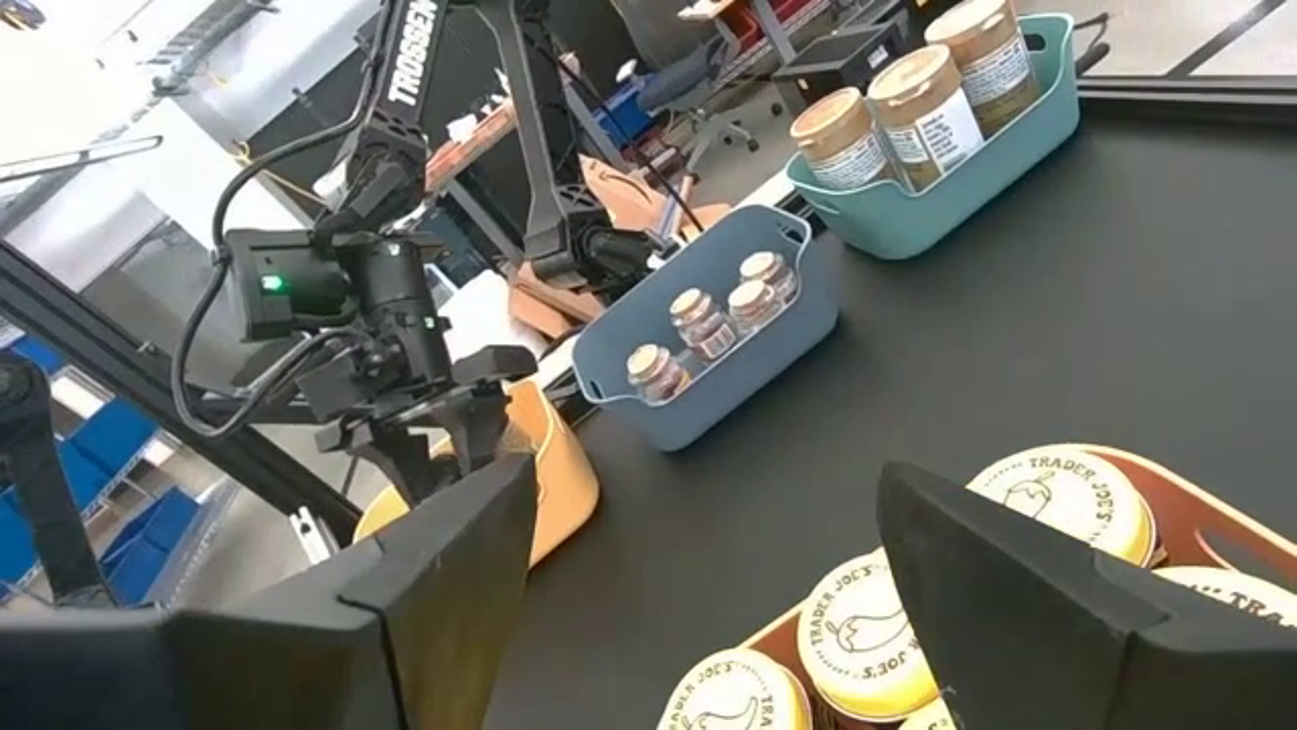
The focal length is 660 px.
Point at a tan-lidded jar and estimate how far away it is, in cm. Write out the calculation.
Position in the image: (925, 118)
Opposite edges: (900, 59), (953, 166)
Apparent size = sqrt((953 - 900)^2 + (166 - 59)^2) = 119 px
Real size ≈ 8.7 cm
Depth = focal length * real size / apparent size = 660 * 8.7 / 119 = 48.3 cm
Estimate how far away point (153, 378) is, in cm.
53.6
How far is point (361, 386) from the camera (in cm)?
43.3
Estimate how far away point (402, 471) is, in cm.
47.8
